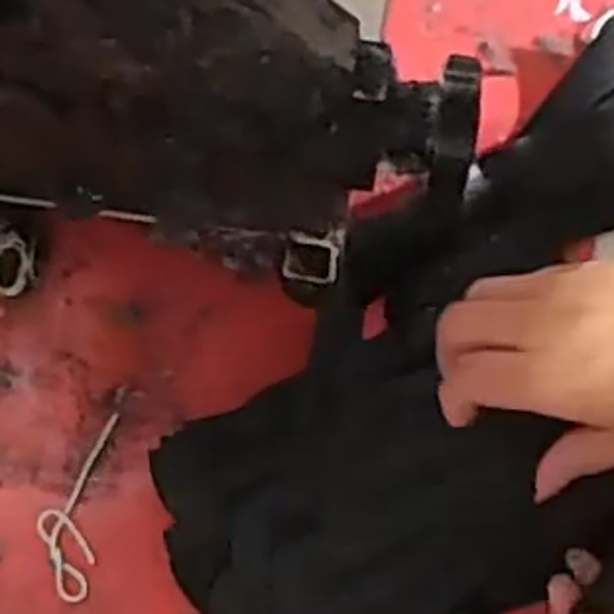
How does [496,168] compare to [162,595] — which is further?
[496,168]

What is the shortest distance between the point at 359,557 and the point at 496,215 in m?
0.17

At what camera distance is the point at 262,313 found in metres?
0.52

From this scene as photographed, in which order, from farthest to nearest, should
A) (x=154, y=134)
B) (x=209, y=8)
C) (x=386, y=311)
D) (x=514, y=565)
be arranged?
1. (x=386, y=311)
2. (x=514, y=565)
3. (x=154, y=134)
4. (x=209, y=8)

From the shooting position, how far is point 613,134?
532 mm

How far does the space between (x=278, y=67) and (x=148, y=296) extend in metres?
0.20

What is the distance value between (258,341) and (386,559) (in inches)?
4.63

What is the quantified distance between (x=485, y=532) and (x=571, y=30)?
0.818 ft

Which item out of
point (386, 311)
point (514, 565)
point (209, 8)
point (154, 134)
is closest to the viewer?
point (209, 8)

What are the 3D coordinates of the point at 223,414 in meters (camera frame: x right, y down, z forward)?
(-0.038, 0.049, 0.502)

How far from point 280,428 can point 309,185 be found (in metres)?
0.11

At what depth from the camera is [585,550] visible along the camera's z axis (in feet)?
1.53

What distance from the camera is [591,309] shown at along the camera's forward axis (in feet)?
1.34

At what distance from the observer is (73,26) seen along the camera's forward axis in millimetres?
339

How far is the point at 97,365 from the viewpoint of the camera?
0.51m

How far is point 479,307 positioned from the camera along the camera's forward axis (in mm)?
433

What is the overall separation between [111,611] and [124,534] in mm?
33

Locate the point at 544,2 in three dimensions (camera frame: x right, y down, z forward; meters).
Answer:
(0.116, -0.148, 0.556)

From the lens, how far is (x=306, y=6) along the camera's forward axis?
32.9cm

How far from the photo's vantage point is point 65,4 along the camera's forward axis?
32.8 cm

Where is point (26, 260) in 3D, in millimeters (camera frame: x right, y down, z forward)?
(-132, -22, 528)

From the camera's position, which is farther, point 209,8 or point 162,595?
point 162,595

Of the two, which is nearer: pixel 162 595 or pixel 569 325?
pixel 569 325
